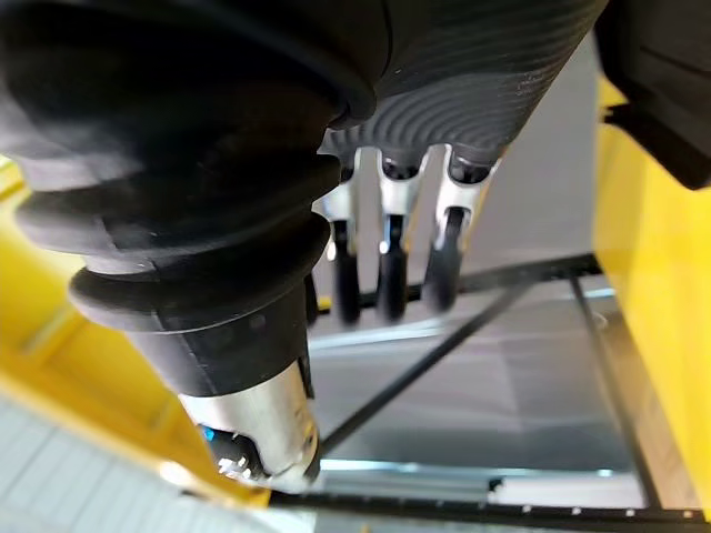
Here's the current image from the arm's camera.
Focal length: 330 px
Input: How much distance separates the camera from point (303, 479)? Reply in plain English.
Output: That's 12.1 centimetres.
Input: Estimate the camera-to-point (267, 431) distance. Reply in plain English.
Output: 9.6 centimetres from the camera.
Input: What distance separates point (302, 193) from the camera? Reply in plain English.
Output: 6.1 centimetres from the camera.
